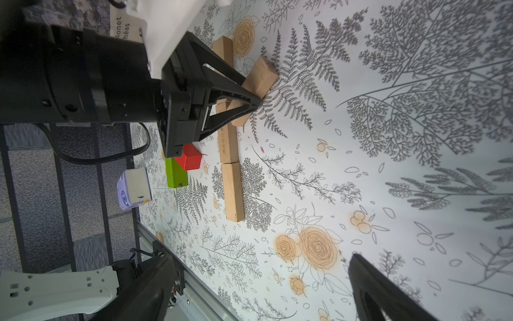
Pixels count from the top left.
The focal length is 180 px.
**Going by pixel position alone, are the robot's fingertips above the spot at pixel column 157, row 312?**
yes

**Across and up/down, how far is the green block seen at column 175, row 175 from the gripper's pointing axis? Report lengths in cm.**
16.3 to the left and 8.8 down

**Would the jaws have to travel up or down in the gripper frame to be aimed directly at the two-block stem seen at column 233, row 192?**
down

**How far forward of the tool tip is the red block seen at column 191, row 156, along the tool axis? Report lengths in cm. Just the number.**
21.2

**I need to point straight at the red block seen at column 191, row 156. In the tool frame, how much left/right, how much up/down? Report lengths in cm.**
11.7 to the left and 4.1 down

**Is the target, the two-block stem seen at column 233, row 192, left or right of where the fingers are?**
left

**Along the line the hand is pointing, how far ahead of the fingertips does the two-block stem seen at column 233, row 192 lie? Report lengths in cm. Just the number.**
13.6

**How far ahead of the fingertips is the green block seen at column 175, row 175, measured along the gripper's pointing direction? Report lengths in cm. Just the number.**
23.5

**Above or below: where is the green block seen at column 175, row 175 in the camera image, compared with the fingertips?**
above

